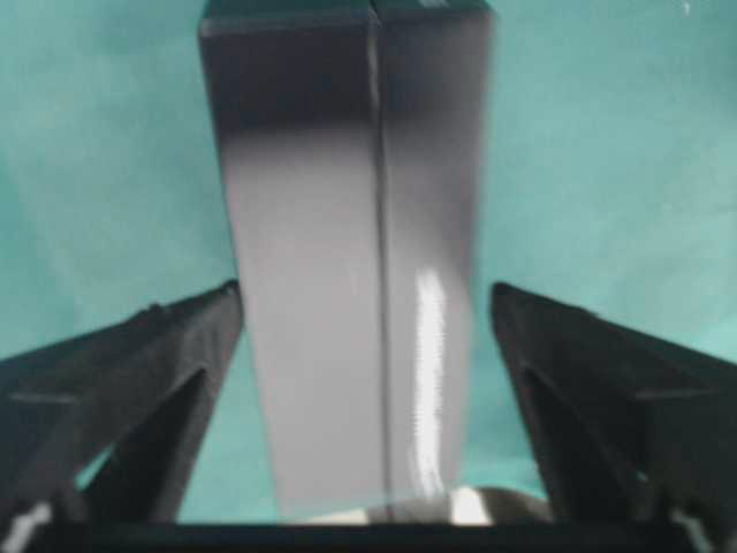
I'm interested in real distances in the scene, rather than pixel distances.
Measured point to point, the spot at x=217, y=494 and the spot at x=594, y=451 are 9.7 in apart.
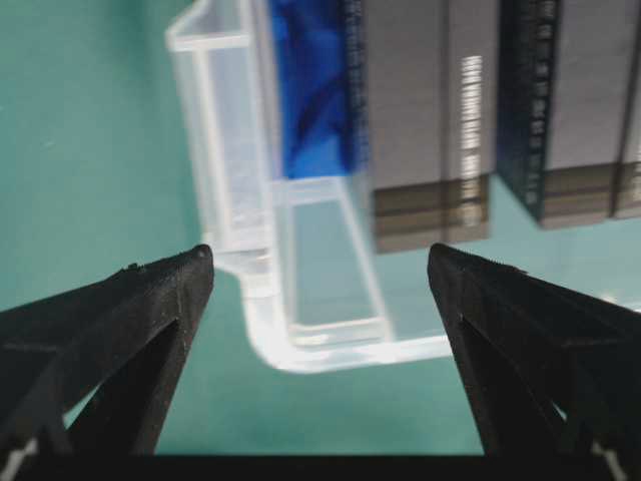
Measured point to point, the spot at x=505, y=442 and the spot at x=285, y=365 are 5.2 in apart.
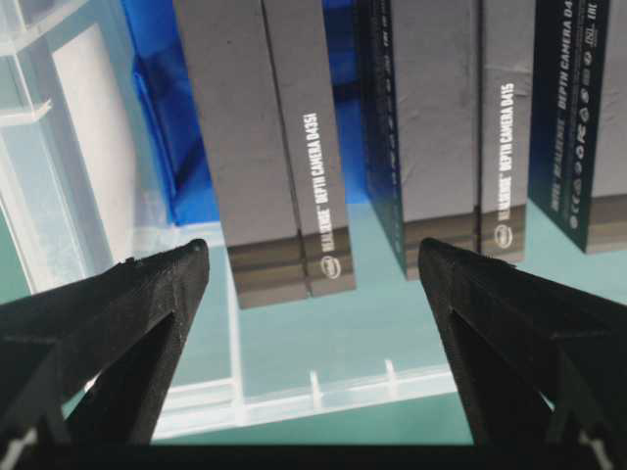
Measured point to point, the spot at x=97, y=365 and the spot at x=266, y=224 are 6.4 in apart.
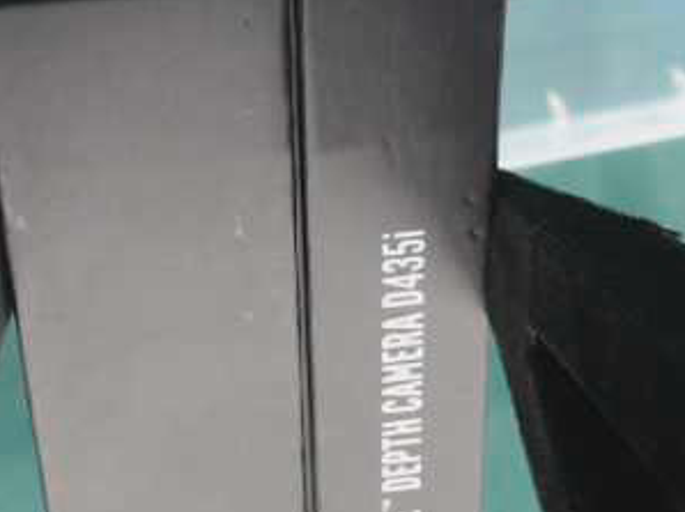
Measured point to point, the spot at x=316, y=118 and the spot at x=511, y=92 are 8.8 in apart.
